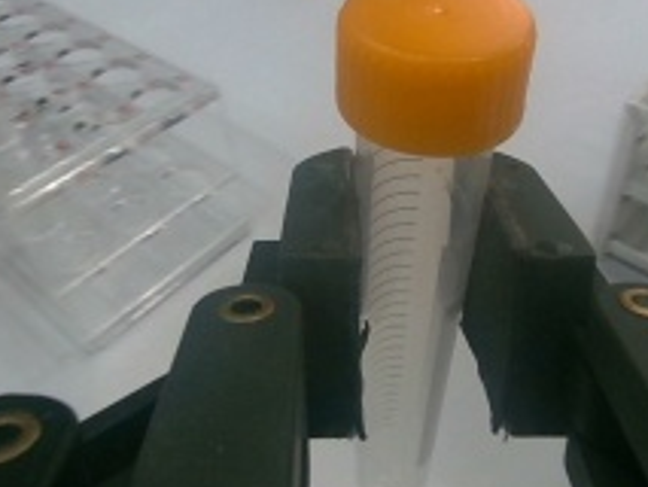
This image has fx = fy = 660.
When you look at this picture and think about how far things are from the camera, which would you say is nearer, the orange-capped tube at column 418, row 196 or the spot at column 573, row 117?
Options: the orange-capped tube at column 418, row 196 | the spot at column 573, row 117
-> the orange-capped tube at column 418, row 196
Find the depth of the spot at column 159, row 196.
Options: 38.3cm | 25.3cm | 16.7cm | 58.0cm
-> 25.3cm
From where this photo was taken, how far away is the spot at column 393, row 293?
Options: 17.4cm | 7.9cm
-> 7.9cm
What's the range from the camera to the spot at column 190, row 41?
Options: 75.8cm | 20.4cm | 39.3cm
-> 39.3cm
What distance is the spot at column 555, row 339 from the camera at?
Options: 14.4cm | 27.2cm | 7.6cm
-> 7.6cm
